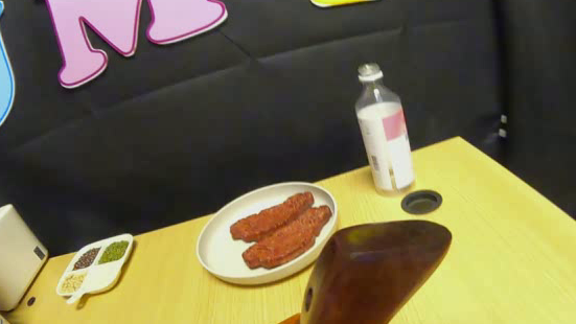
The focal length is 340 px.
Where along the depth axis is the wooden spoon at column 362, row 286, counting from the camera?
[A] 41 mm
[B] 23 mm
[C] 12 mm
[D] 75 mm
D

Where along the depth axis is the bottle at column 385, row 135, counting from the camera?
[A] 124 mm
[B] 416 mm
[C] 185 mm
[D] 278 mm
B

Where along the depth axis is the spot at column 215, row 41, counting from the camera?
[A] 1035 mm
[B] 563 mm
B

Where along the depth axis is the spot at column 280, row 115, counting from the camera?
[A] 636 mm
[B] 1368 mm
A

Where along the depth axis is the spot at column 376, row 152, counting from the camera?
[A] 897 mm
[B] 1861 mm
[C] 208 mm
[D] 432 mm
D

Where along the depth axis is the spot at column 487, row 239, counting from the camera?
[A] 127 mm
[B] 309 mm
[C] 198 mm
B

